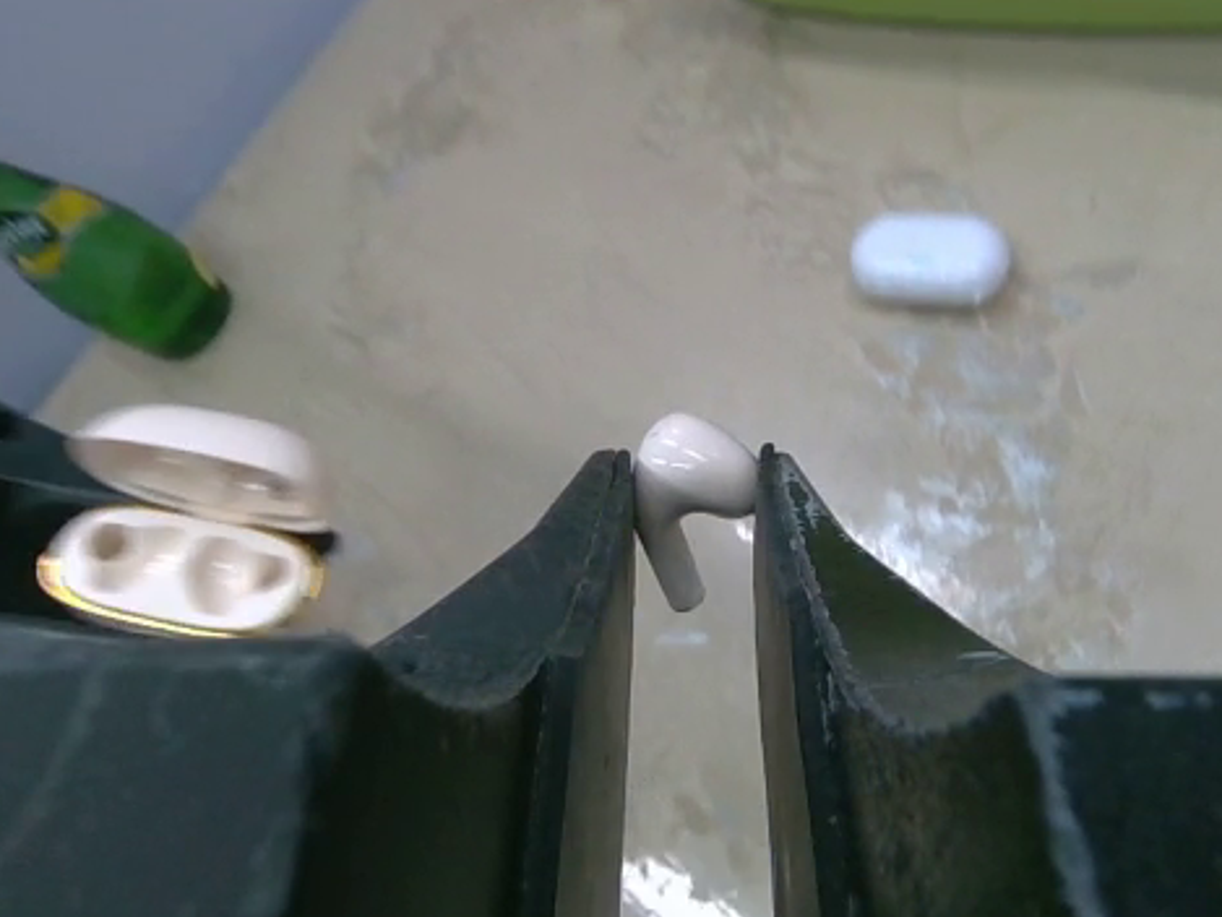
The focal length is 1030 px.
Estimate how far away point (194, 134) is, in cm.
70.1
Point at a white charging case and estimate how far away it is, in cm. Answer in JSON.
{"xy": [201, 556], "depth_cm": 19.6}
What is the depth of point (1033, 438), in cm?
39.3
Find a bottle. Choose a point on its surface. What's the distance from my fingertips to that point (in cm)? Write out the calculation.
Where the fingertips would meet: at (696, 475), depth ~ 14.9 cm
Bottle: at (87, 251), depth ~ 53.8 cm
Ahead = object depth - fingertip depth = 53.8 - 14.9 = 38.9 cm
Right of the fingertips ~ -32.6 cm
Down from the fingertips ~ -7.1 cm
Total distance = sqrt(ahead**2 + right**2 + down**2) = sqrt(38.9**2 + (-32.6)**2 + (-7.1)**2) = 51.2 cm
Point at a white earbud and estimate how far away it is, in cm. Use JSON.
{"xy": [694, 467], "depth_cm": 13.6}
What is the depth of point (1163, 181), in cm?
42.3
